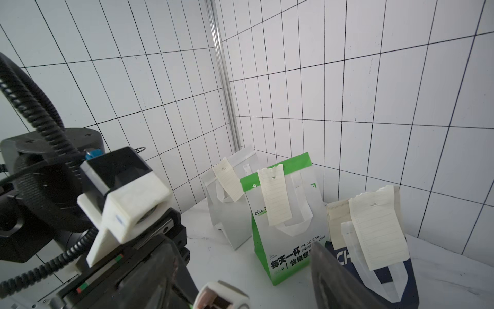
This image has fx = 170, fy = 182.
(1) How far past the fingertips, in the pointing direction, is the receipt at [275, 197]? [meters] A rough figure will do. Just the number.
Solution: 0.28
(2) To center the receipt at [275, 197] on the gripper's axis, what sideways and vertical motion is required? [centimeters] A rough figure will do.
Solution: right by 9, then down by 20
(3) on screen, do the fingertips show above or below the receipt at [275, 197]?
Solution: below
